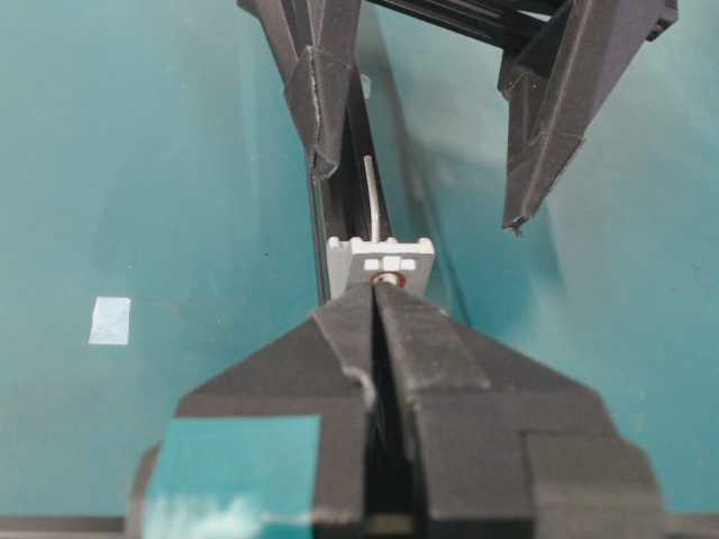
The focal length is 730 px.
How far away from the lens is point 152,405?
200 mm

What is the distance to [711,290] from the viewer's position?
269 millimetres

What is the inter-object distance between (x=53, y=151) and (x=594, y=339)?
200mm

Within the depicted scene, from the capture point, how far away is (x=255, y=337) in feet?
0.722

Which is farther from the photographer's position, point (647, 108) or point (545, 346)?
point (647, 108)

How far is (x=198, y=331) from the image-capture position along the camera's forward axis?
21.8 centimetres

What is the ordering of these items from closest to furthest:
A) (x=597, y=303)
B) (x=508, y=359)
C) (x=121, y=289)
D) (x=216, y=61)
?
(x=508, y=359), (x=121, y=289), (x=597, y=303), (x=216, y=61)

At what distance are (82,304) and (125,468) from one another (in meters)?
0.057

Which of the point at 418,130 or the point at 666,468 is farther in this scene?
the point at 418,130

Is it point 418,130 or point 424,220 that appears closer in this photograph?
point 424,220

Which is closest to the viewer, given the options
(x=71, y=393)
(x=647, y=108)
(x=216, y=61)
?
(x=71, y=393)

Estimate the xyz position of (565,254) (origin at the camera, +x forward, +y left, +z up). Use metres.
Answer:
(0.269, -0.077, 0.010)

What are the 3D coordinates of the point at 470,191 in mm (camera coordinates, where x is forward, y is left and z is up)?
(284, -45, 35)

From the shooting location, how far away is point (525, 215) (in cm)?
15.9

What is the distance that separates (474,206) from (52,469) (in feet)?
0.566

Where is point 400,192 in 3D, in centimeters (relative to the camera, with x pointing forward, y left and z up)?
(27.7, -1.7, 3.3)

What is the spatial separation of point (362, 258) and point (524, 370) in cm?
8.8

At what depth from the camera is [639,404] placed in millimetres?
228

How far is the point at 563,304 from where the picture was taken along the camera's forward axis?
25.2cm

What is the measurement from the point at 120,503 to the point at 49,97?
0.562ft

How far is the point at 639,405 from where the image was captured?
22.8cm

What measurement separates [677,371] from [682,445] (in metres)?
0.029

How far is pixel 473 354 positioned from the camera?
3.87 inches
